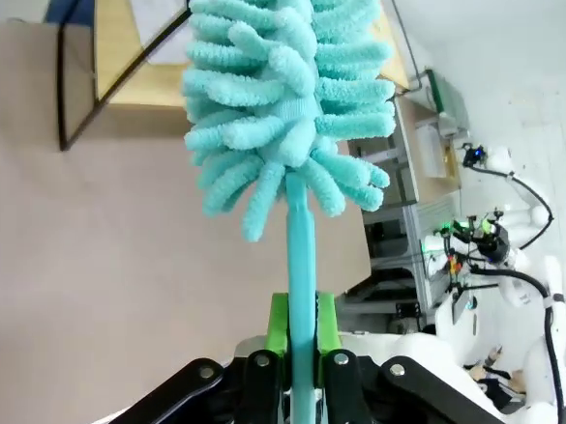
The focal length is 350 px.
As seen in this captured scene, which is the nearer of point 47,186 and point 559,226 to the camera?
point 47,186

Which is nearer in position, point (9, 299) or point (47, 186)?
point (9, 299)

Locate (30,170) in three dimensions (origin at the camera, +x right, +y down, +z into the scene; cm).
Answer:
(-34.4, -6.1, 38.9)

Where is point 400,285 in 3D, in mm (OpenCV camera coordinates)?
(843, 524, 2380)

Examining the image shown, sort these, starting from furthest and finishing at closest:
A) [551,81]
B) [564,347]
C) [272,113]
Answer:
[551,81]
[564,347]
[272,113]

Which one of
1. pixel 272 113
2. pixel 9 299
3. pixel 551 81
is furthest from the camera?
pixel 551 81

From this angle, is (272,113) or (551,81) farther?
(551,81)

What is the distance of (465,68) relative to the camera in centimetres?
303.9

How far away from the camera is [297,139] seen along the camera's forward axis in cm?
10.3

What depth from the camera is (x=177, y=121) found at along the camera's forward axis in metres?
0.591

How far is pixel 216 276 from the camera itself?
607mm

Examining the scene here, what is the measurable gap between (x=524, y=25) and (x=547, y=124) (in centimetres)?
103.1

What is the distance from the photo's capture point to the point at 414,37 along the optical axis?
2.881m

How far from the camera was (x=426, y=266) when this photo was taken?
6.087 feet

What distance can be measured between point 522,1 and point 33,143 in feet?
11.687

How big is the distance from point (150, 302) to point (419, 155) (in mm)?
1769

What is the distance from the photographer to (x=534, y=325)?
280.4 centimetres

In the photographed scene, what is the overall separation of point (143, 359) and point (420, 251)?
5.570ft

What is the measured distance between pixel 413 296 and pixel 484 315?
1782mm

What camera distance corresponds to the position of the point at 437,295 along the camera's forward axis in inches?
78.70

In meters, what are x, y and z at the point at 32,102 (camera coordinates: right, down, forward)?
(-0.358, -0.161, 0.395)

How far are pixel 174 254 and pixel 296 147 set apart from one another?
493 millimetres

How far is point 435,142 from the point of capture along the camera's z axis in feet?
6.625
